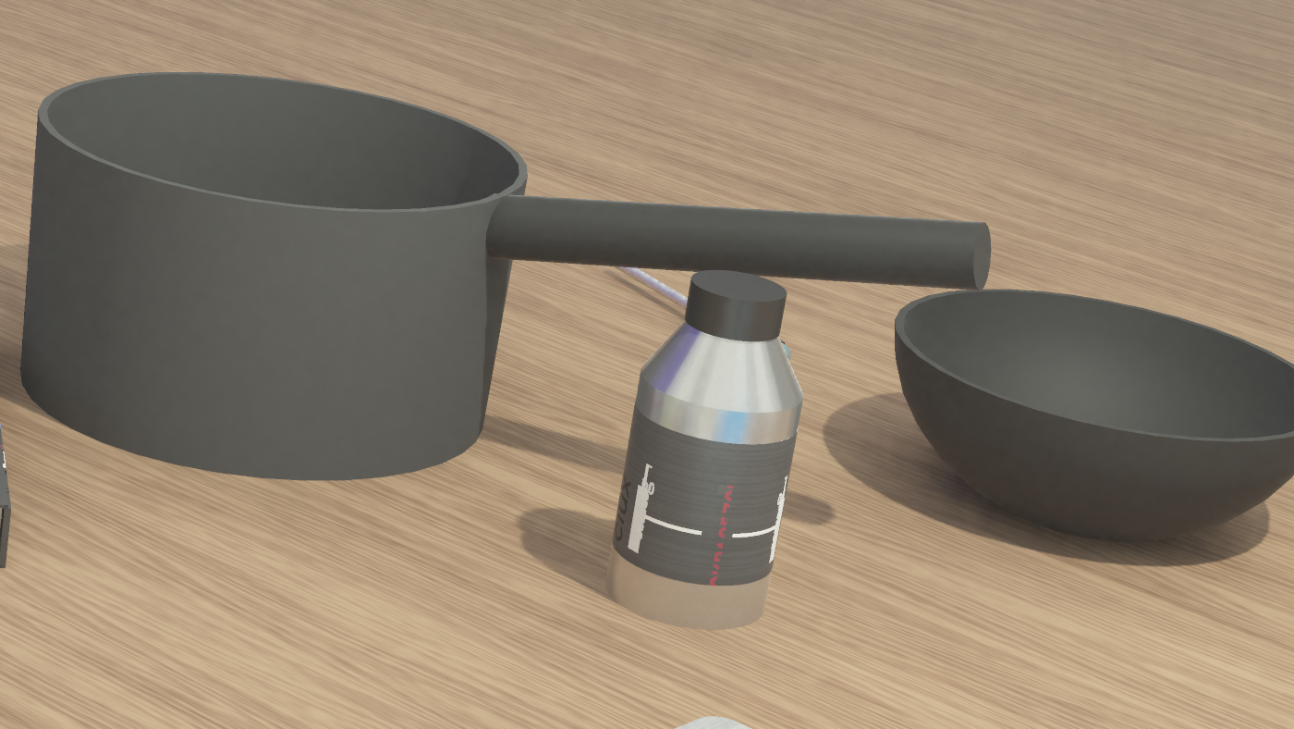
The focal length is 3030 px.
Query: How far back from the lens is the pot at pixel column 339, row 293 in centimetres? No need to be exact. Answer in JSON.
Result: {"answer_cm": 99}
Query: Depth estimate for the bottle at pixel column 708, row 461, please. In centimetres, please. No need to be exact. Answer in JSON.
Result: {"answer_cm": 93}
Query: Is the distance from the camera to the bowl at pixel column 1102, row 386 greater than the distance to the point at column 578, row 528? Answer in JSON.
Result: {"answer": true}
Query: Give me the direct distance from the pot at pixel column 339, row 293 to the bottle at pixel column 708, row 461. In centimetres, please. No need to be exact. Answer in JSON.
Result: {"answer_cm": 14}
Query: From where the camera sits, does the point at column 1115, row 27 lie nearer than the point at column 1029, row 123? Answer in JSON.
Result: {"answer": false}
